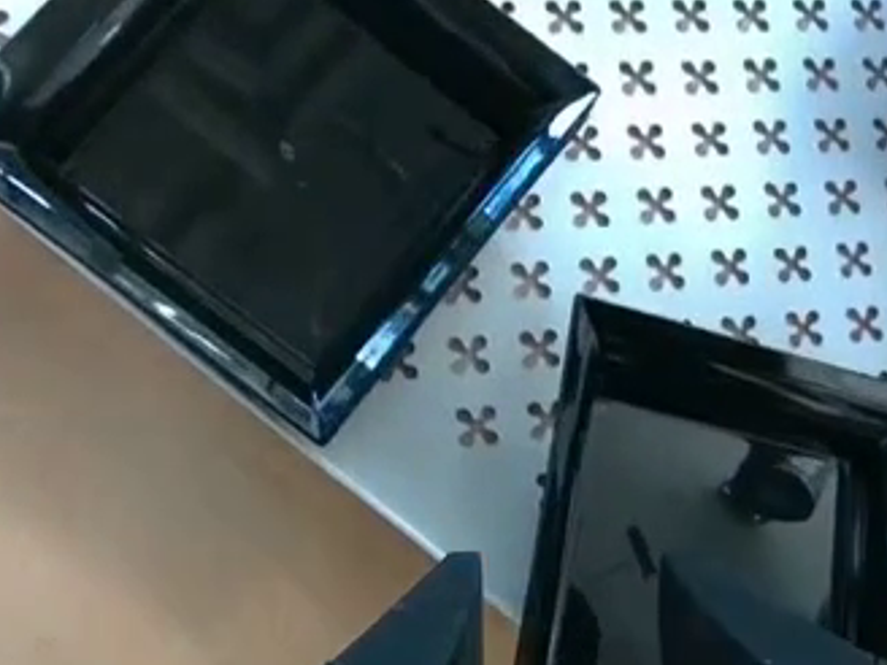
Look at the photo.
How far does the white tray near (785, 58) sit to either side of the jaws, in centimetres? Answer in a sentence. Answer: The left/right gap between the gripper fingers and the white tray near (785, 58) measures 3.8cm to the right.
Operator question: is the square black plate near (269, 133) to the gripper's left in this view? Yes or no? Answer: Yes.
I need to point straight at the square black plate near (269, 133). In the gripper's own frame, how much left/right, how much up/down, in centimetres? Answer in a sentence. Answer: The sideways and vertical offset from the gripper's axis to the square black plate near (269, 133) is 4.4cm to the left and 5.4cm up.
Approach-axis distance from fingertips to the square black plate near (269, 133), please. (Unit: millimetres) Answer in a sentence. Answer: Counting only the direction the gripper points, the square black plate near (269, 133) is ahead of the jaw tips by 37mm.
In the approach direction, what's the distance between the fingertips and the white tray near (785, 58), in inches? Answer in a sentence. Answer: In the gripper's forward direction, the gap from the tips to the white tray near (785, 58) measures 2.8in.
